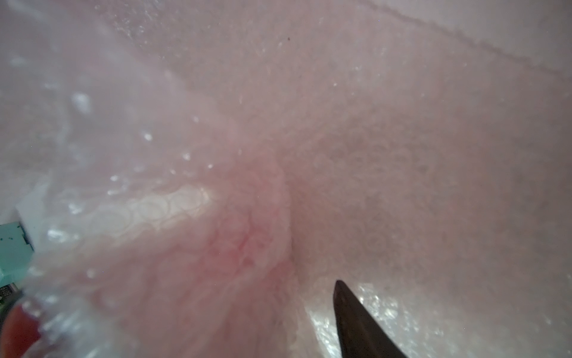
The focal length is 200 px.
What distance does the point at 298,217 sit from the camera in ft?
0.389

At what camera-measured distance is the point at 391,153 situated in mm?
99

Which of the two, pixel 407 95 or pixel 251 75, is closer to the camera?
pixel 407 95

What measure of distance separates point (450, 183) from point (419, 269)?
0.042 metres

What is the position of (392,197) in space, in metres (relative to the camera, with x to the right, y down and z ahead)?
(0.057, 0.009, 0.101)

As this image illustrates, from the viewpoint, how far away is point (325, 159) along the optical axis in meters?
0.110

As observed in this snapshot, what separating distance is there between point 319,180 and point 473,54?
0.083 m

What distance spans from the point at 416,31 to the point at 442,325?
0.132 meters

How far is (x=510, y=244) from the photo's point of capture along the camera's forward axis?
0.087 metres

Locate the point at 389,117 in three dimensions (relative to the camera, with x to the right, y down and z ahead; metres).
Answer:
(0.054, -0.028, 0.098)

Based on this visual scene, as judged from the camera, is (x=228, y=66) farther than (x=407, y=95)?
Yes

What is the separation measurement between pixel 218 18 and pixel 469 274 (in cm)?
18.6

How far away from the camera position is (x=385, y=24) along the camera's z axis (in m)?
0.094

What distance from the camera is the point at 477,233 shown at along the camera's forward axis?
9.1 centimetres

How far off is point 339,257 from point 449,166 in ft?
0.223

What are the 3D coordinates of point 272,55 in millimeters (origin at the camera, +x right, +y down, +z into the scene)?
(-4, -65, 114)

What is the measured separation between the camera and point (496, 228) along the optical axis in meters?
0.088

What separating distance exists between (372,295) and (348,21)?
0.133 meters

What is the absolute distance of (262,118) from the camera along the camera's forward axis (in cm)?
12.0

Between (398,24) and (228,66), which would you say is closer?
(398,24)

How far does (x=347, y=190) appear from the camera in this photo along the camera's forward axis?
0.354ft
